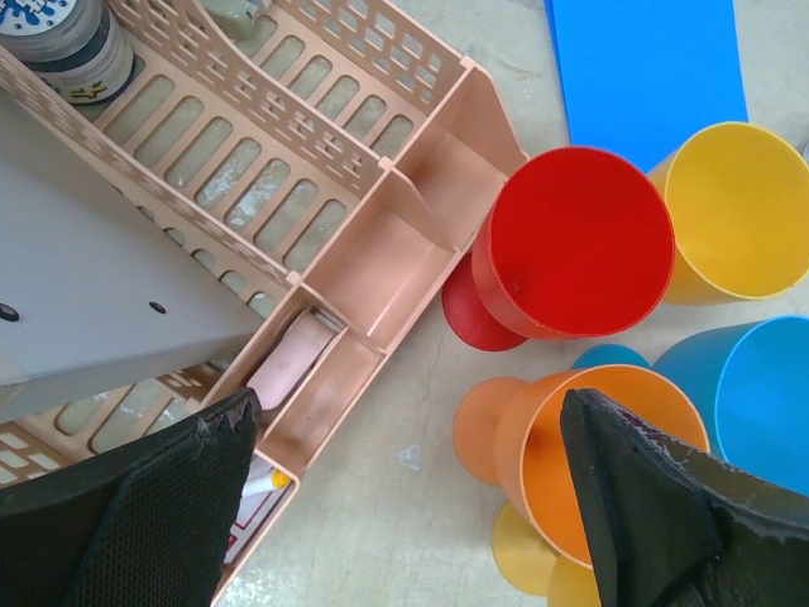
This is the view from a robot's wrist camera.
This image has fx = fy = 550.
### If objects were handed over in order from the top of the image to the bottom, which of the red cup at [563, 272] or the blue cup at [771, 378] would be handed over first?
the red cup

### If the frame were rotated by two half-turns, where would the yellow cup at [735, 182] sit relative to the red cup at [563, 272], left or right?
right

### If the red cup at [563, 272] and the blue cup at [771, 378] were packed into a tray keeping their left-to-right order from the photo, which end would the red cup at [563, 272] go in, left or right?
left

### Reading across the image the way English is read, which one comes earlier, the yellow cup at [735, 182] or the orange cup at [515, 441]?
the orange cup

### If the arm slides the orange cup at [515, 441] to the right in the image, does that move it away from or toward the blue cup at [771, 378]?
toward

